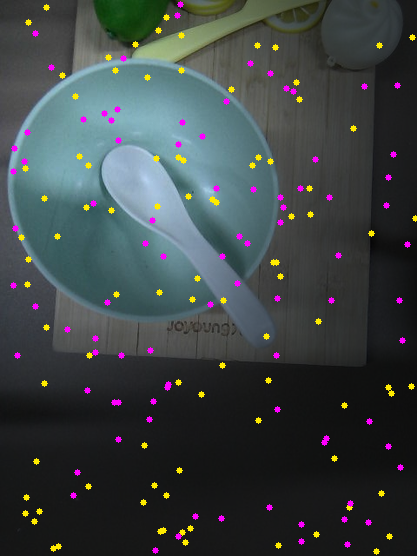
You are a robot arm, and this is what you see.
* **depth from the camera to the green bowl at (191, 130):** 241 mm
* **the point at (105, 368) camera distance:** 312 mm
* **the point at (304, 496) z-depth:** 314 mm
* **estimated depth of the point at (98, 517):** 308 mm
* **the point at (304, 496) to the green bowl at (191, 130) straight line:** 283 mm
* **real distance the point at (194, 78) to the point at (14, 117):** 181 mm
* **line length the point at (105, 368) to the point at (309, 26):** 315 mm
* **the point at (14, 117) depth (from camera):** 317 mm
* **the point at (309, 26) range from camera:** 319 mm
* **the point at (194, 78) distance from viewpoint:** 212 mm
